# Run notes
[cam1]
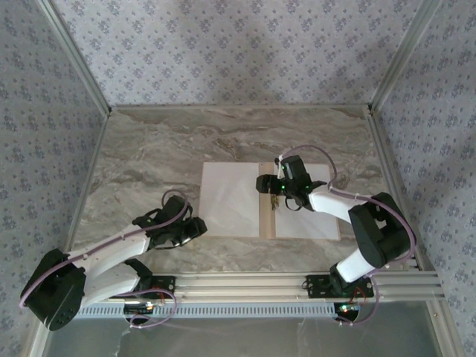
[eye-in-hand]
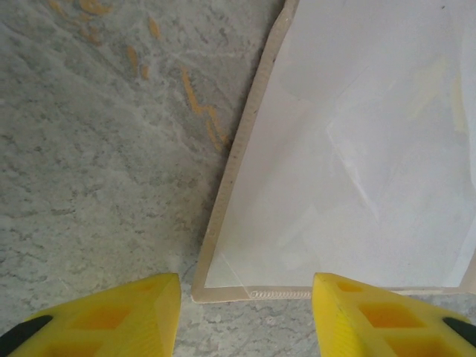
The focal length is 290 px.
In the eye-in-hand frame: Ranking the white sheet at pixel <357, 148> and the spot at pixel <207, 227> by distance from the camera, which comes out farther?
the white sheet at pixel <357, 148>
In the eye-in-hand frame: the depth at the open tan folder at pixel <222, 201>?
about 9.7 centimeters
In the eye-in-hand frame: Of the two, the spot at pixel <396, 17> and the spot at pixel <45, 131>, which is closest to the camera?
the spot at pixel <45, 131>
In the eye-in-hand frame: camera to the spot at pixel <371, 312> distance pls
about 6.9 centimeters
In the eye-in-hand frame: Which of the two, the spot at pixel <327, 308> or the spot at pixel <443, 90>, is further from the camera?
the spot at pixel <443, 90>
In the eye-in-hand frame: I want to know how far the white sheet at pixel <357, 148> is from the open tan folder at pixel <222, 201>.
about 6.2 centimeters
